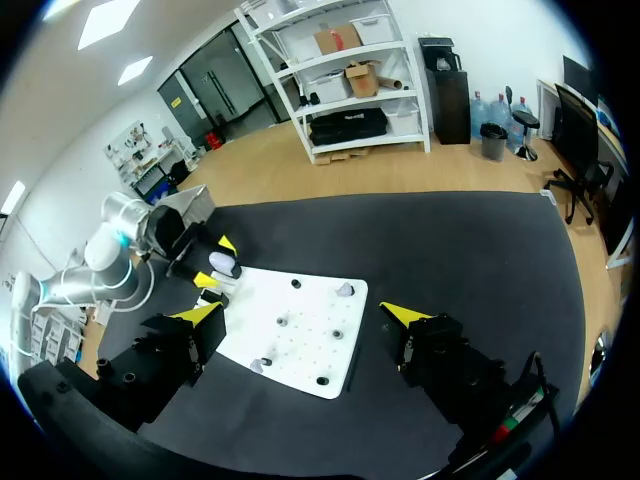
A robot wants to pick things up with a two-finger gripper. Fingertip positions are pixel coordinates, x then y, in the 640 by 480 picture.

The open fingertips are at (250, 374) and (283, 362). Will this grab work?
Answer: Yes

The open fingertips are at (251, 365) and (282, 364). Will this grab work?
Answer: Yes

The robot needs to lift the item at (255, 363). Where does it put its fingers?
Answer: [[256, 373], [276, 364]]

